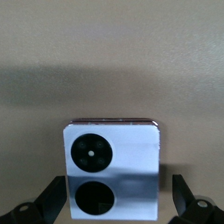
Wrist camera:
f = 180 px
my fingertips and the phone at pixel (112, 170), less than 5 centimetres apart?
Yes
